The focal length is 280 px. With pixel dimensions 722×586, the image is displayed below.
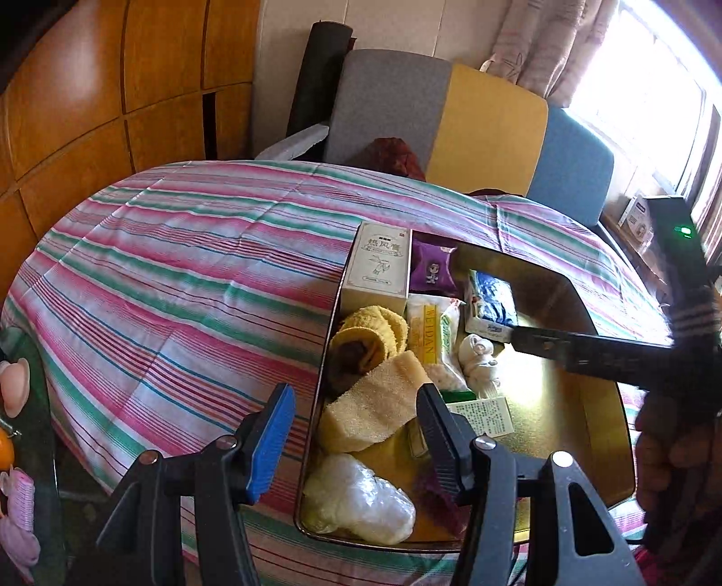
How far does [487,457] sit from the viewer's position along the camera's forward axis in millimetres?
67

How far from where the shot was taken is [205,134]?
2.720 feet

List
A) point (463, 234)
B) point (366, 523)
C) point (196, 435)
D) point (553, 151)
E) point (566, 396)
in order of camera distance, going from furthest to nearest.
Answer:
point (553, 151)
point (463, 234)
point (566, 396)
point (196, 435)
point (366, 523)

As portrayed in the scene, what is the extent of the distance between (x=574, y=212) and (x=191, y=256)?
121.1 centimetres

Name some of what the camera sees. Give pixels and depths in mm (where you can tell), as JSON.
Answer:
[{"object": "clear plastic bag", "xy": [361, 501]}, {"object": "striped cloth", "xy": [180, 270], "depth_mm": 277}, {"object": "beige sponge cloth", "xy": [374, 405], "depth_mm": 147}]

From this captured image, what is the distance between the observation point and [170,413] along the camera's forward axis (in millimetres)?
174

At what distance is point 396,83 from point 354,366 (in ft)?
3.263

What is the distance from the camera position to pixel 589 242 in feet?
1.371

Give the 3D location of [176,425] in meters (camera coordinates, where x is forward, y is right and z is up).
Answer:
(0.169, -0.137, -0.085)

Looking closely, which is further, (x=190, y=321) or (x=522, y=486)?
(x=190, y=321)

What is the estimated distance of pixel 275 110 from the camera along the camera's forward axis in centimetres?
102.4

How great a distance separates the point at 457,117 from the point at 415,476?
101.0 cm

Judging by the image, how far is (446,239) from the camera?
28.1 cm

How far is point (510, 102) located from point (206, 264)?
104.5cm

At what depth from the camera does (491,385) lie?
191 mm

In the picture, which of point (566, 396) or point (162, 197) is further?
point (162, 197)

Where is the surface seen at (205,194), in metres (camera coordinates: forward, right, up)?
(0.400, -0.260, 0.211)

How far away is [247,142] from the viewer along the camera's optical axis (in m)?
1.103
